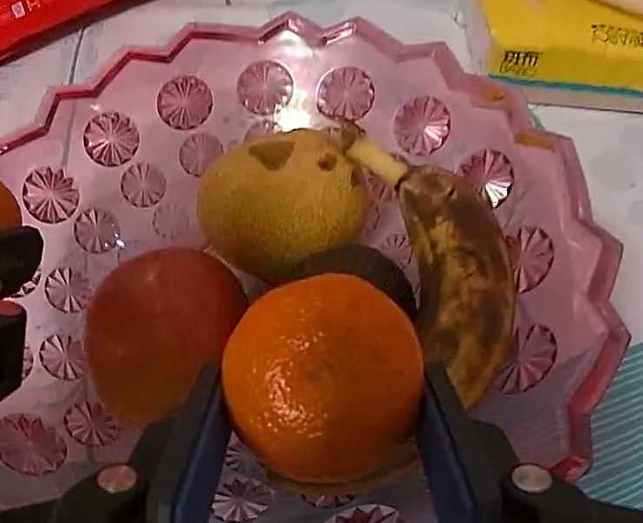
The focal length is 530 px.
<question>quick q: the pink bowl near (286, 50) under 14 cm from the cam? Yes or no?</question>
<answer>No</answer>
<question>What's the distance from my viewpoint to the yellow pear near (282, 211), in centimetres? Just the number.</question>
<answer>20.3</answer>
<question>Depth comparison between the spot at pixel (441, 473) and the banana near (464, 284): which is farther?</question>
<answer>banana near (464, 284)</answer>
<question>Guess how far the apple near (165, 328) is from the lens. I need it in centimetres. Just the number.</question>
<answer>17.0</answer>
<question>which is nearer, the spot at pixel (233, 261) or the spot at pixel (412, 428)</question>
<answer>spot at pixel (412, 428)</answer>
